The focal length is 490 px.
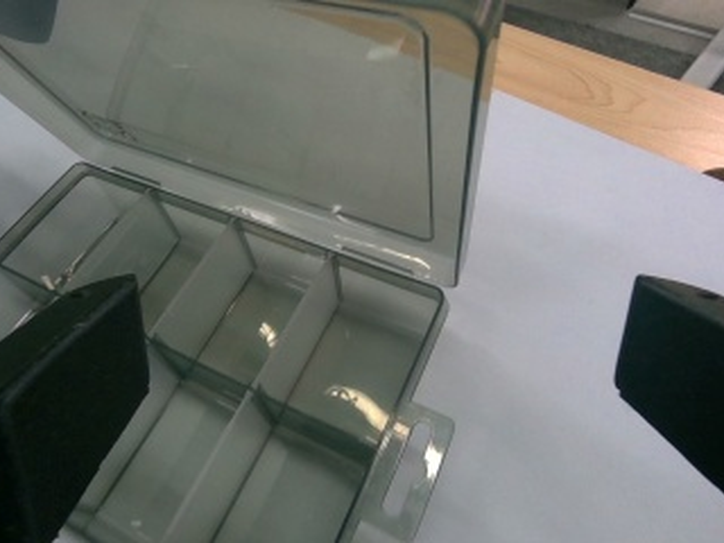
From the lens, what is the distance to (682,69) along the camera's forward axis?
4.155 ft

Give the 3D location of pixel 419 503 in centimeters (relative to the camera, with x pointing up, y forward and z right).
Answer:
(-8.7, 18.6, 2.1)

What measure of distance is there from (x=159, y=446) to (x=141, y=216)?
10.8 centimetres

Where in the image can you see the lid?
(252, 116)

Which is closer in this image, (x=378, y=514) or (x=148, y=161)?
(x=378, y=514)

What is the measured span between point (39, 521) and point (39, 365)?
20mm

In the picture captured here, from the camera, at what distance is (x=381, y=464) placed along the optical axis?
16.6 cm

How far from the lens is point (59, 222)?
0.237 metres

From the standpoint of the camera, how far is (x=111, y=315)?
76mm

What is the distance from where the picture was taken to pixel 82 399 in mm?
69

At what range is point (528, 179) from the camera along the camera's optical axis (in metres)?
0.274

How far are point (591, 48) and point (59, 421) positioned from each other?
1540 millimetres

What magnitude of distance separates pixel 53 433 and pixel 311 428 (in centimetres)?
13.5

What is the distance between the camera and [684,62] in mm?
1281

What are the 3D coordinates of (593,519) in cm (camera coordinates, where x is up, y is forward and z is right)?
(-9.0, 18.3, 8.4)

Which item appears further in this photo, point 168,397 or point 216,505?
point 168,397

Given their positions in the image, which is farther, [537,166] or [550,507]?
[537,166]

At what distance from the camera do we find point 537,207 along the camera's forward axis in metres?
0.264
